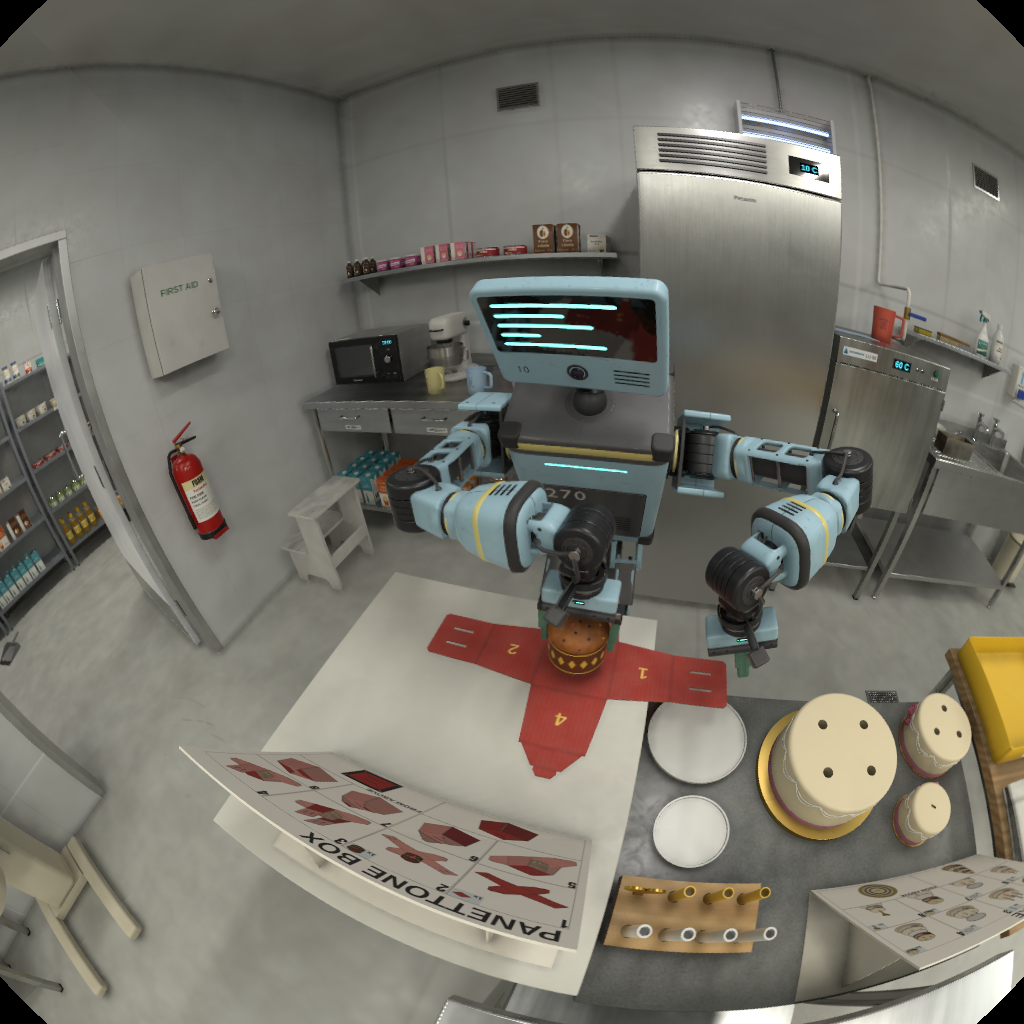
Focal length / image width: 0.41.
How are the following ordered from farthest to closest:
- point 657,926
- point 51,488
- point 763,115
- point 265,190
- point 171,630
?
point 51,488, point 171,630, point 265,190, point 763,115, point 657,926

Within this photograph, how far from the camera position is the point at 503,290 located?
575mm

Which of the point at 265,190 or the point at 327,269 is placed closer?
the point at 265,190

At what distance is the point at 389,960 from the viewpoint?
2.220 feet

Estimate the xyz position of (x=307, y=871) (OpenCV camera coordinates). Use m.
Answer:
(-0.287, 0.505, 0.379)

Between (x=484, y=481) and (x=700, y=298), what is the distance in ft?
5.664

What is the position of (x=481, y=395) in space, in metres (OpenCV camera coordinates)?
(-0.073, -0.279, 0.970)

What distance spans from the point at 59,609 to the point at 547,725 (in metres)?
3.970

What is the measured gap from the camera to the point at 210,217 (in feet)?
4.047

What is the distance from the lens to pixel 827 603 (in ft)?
5.741

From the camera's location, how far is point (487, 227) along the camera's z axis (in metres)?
1.937

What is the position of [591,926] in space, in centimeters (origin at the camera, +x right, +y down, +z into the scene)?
(9.8, 51.2, 32.6)

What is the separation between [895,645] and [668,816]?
197.8cm

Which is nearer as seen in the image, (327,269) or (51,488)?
(327,269)

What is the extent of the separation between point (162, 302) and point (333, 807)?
5.899 feet

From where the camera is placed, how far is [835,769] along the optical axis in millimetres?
414

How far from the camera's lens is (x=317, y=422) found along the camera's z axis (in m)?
2.200

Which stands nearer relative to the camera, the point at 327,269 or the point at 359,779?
the point at 359,779

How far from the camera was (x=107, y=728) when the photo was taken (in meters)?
1.199

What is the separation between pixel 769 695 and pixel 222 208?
3.315 metres

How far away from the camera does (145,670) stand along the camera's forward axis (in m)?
1.556

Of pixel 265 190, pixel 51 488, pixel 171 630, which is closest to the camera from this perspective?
pixel 265 190

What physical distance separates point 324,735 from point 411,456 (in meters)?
2.548
